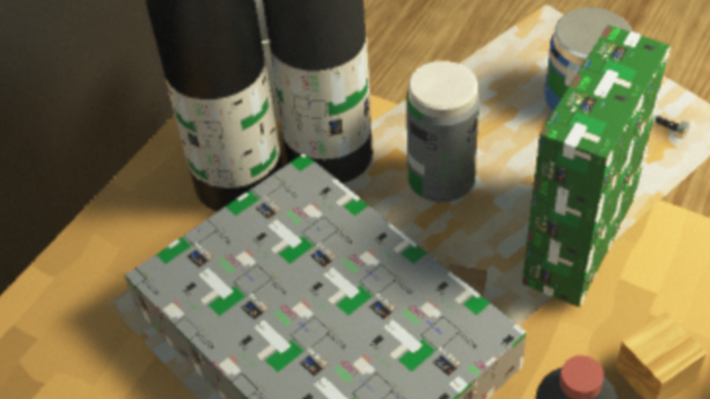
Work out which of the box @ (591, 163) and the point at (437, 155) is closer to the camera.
box @ (591, 163)
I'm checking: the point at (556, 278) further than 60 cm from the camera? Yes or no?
Yes
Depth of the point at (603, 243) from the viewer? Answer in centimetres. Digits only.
91.2
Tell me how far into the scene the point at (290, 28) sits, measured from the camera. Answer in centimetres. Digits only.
88.2
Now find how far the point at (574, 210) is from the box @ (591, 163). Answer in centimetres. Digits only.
6.2
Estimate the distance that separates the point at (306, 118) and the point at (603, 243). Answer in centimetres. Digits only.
29.6
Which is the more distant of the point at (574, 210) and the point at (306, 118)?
point at (306, 118)
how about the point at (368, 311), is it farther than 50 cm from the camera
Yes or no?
Yes
